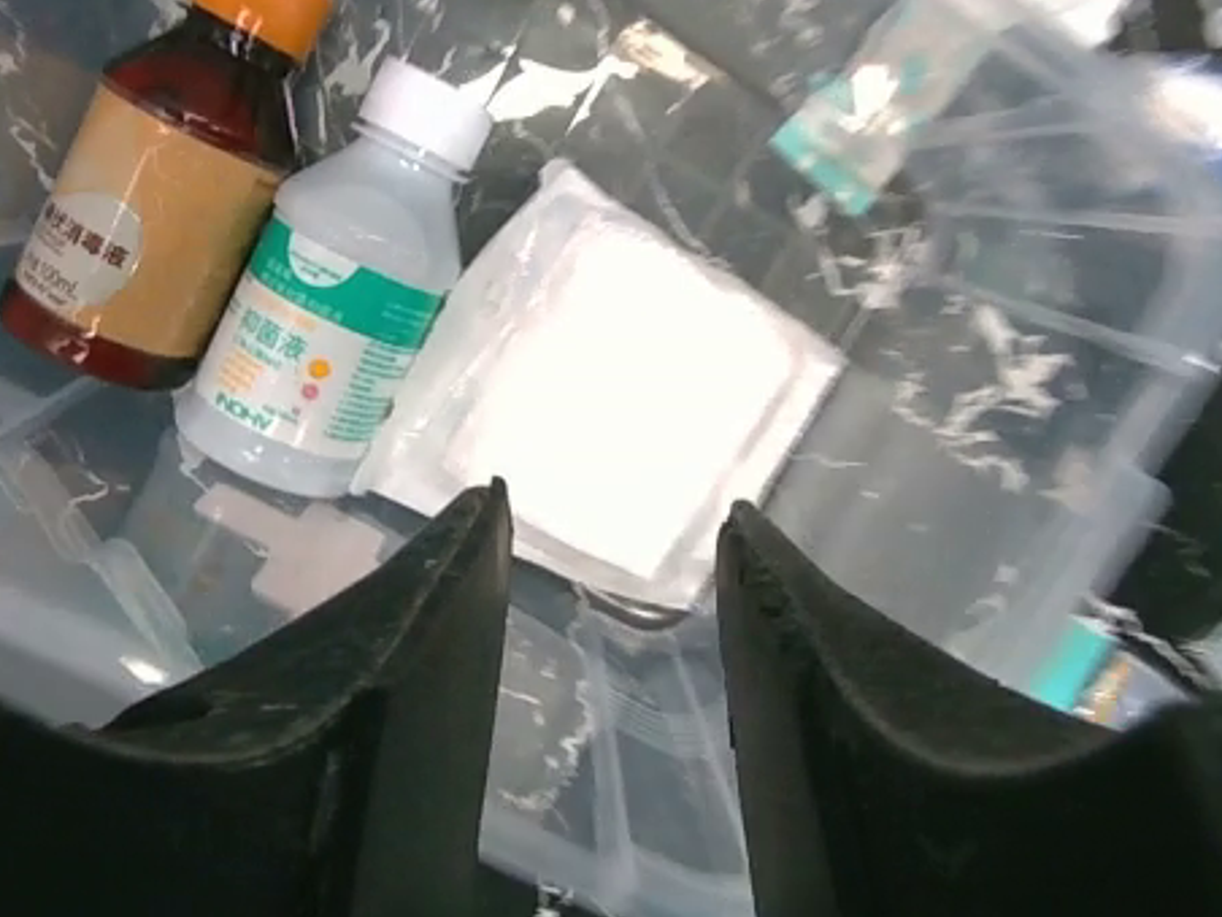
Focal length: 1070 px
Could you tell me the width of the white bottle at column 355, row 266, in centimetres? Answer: 4.2 centimetres
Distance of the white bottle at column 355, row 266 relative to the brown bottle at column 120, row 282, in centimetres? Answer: 5.0 centimetres
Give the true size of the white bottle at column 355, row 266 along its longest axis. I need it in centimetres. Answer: 9.8 centimetres
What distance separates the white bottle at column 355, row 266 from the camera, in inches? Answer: 9.2 inches
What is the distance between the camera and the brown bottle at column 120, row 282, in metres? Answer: 0.228 metres
